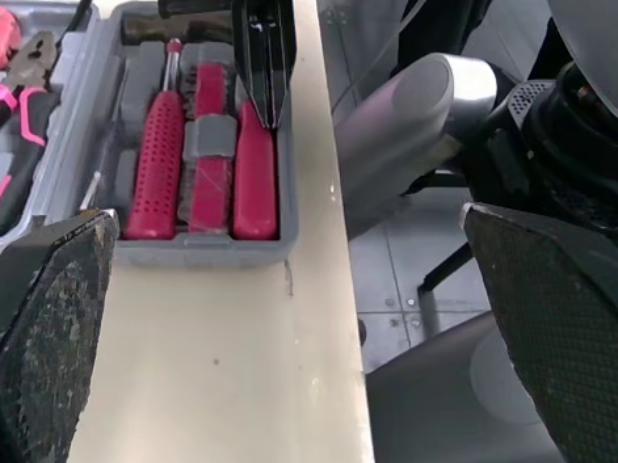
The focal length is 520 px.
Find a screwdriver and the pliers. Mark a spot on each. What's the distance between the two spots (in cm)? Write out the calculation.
Screwdriver: at (159, 163), depth: about 26.3 cm
Pliers: at (22, 93), depth: about 28.9 cm
Difference in the image plane: about 9.1 cm
Depth difference = 28.9 - 26.3 = 2.6 cm
Total distance = sqrt(difference in the image plane^2 + depth difference^2) = sqrt(9.1^2 + 2.6^2) = 9.5 cm
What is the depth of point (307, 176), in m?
0.28
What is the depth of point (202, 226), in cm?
24.2
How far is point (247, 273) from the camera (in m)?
0.24
